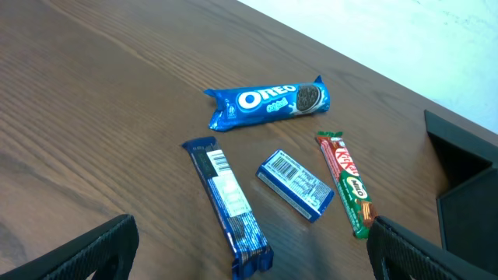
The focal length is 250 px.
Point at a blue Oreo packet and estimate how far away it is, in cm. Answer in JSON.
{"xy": [261, 104], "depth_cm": 30.3}
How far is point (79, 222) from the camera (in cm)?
19.7
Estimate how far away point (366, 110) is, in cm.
43.7
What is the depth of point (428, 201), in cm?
33.2
